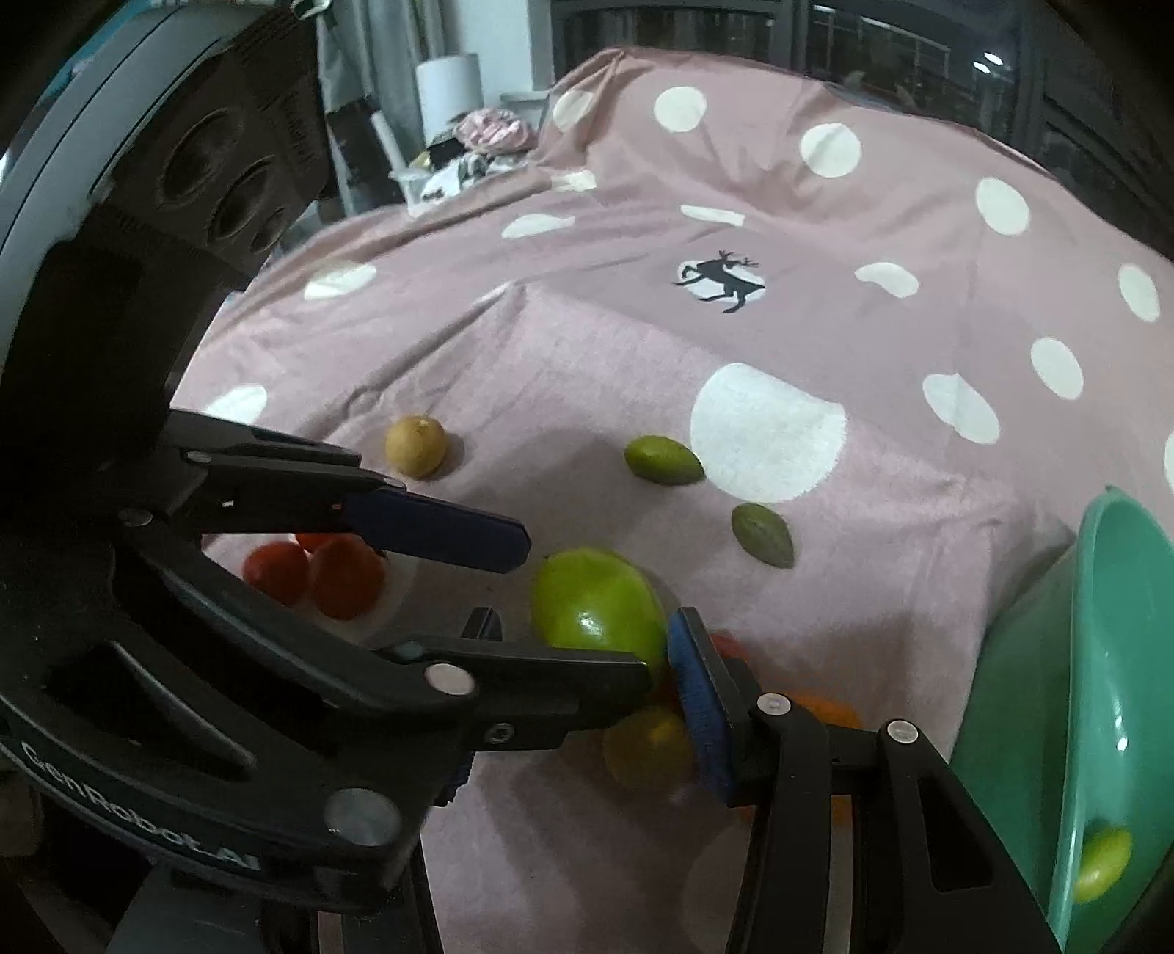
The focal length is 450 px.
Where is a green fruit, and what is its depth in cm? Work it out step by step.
Position in the image: (654, 459)
Endpoints: (624, 452), (702, 468)
Apparent size = √((702 - 624)² + (468 - 452)²) = 80 px
Actual size ≈ 3.4 cm
Depth = focal length · actual size / apparent size = 450 · 3.4 / 80 = 19.1 cm
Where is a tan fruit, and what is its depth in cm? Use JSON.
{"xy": [417, 442], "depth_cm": 18.5}
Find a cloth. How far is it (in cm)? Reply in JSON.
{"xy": [890, 336], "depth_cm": 26.5}
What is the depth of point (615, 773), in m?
0.112
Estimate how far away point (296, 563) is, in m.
0.154
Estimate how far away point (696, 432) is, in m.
0.198
